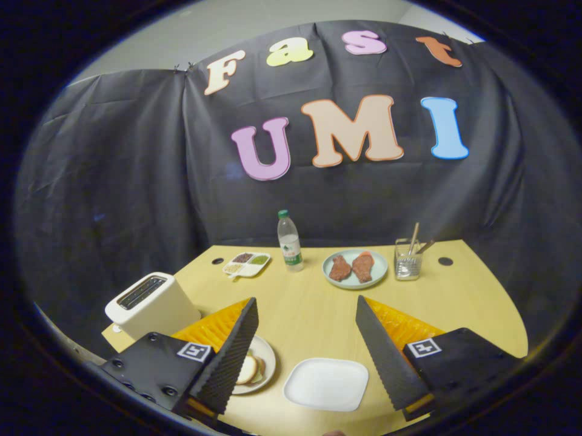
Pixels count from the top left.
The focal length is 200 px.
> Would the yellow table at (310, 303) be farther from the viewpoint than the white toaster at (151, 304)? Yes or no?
yes
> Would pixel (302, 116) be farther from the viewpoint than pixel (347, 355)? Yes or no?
yes
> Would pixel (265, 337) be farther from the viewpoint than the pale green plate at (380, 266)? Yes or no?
no
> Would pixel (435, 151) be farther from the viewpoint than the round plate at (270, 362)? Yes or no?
yes
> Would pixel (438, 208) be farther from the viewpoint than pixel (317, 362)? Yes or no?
yes
